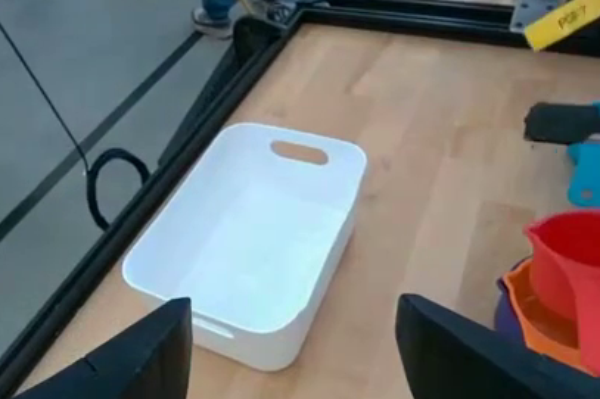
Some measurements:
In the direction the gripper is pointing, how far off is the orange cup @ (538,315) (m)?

About 0.174 m along the axis.

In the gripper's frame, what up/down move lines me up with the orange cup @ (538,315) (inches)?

It's 3.9 in down.

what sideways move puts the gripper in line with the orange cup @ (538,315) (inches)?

Approximately 6.8 in right.

